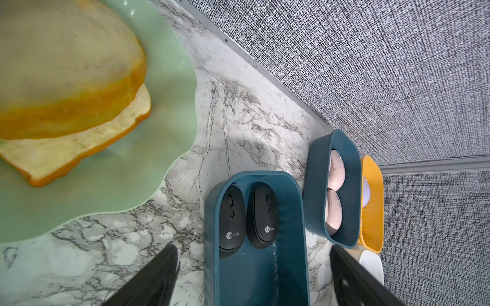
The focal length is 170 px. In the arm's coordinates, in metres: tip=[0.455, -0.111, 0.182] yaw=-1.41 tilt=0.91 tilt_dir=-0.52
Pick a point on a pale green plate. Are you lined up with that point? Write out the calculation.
Pale green plate: pixel (116, 179)
Where the gripper would land if lowered straight down: (169, 218)
Offset right in the image ≈ -0.060 m
Offset up in the image ≈ 0.043 m
Image right, in the arm's axes = (cos(yaw), sin(yaw)) = (cos(-1.41), sin(-1.41)) = (0.160, -0.987)
Image up, in the arm's axes = (-sin(yaw), cos(yaw)) = (0.987, 0.160)
Move = offset right · image right + offset up · image up = -0.060 · (0.160, -0.987) + 0.043 · (0.987, 0.160) = (0.033, 0.066) m
Target = tip + move = (0.455, -0.111) + (0.033, 0.066) = (0.488, -0.045) m
Length of the move = √(0.033² + 0.066²) = 0.074 m
Lined up (within 0.02 m)? 0.074 ≥ 0.02, so no
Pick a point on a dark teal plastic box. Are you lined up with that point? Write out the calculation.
Dark teal plastic box: pixel (337, 141)
Where the gripper would land if lowered straight down: (169, 218)
Offset right in the image ≈ 0.371 m
Offset up in the image ≈ 0.144 m
Image right, in the arm's axes = (cos(yaw), sin(yaw)) = (cos(-1.41), sin(-1.41)) = (0.160, -0.987)
Image up, in the arm's axes = (-sin(yaw), cos(yaw)) = (0.987, 0.160)
Move = offset right · image right + offset up · image up = 0.371 · (0.160, -0.987) + 0.144 · (0.987, 0.160) = (0.201, -0.343) m
Target = tip + move = (0.455, -0.111) + (0.201, -0.343) = (0.656, -0.454) m
Length of the move = √(0.201² + (-0.343)²) = 0.398 m
Lined up (within 0.02 m)? 0.398 ≥ 0.02, so no
